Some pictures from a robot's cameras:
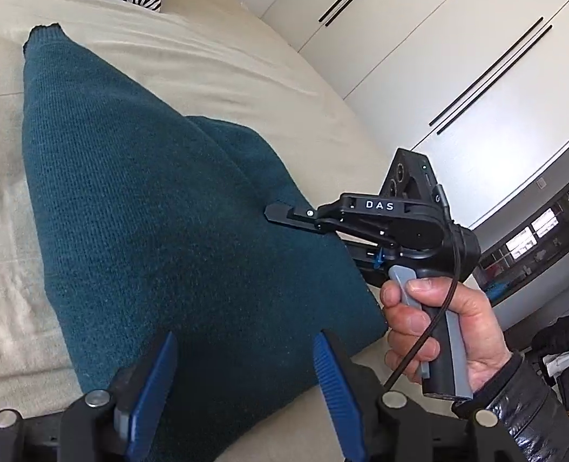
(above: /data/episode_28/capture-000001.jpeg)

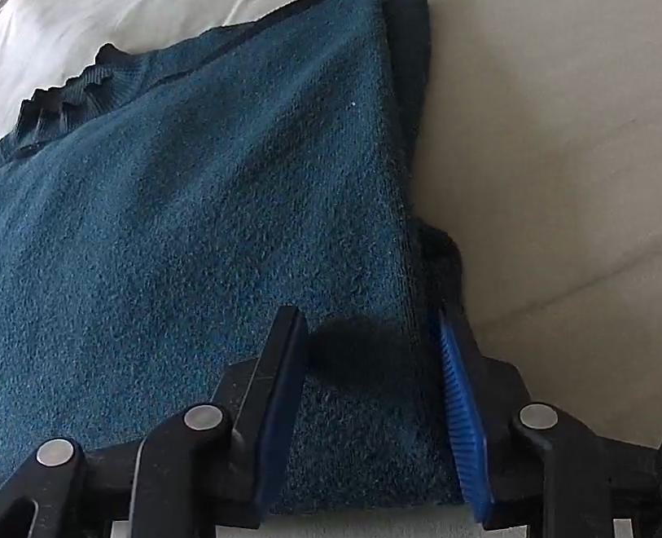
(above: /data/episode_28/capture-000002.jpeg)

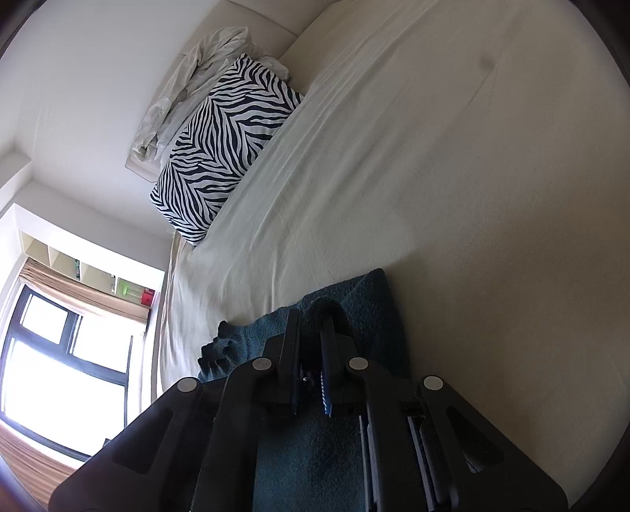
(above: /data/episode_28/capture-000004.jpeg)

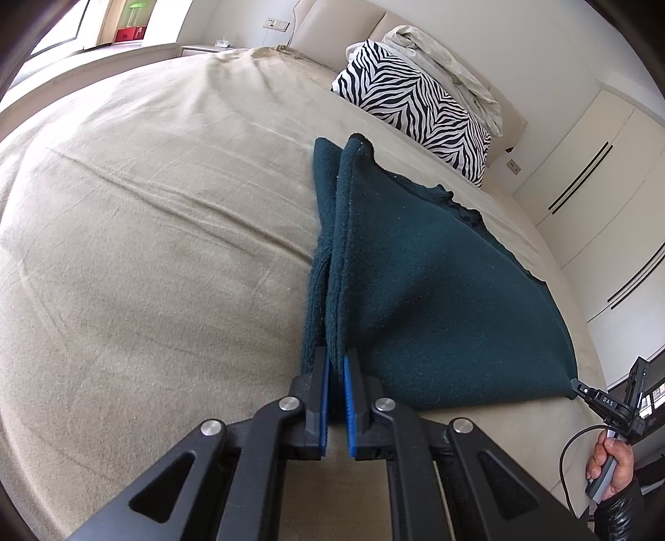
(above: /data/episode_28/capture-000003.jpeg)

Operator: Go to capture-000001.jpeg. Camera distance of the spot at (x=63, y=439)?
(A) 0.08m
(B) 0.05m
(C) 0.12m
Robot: B
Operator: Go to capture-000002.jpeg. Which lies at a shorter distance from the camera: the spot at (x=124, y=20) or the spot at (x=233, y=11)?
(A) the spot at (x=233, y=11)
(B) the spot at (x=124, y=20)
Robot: A
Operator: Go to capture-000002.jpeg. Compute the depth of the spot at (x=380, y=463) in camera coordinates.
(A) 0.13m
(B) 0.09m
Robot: A
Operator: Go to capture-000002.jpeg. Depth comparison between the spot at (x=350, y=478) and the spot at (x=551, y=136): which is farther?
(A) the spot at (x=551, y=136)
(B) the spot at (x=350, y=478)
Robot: A
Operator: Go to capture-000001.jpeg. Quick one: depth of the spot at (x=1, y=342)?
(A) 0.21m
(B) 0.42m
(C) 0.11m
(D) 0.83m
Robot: C
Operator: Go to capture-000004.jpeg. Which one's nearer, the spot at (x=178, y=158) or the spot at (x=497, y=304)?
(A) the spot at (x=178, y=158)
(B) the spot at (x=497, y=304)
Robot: B
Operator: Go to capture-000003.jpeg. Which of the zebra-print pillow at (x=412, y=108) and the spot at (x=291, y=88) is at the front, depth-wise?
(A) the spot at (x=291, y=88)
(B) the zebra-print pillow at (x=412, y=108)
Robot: A
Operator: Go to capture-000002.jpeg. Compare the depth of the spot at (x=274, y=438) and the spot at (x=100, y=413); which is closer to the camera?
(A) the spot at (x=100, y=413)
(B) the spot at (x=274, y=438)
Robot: B
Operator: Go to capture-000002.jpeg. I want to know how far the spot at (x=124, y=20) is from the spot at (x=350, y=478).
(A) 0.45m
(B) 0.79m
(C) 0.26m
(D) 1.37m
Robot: A
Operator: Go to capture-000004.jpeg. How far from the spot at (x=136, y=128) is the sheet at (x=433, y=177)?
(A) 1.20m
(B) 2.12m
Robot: B
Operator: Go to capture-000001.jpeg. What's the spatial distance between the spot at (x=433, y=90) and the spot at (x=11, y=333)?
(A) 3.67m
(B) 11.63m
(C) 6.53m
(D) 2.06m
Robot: D
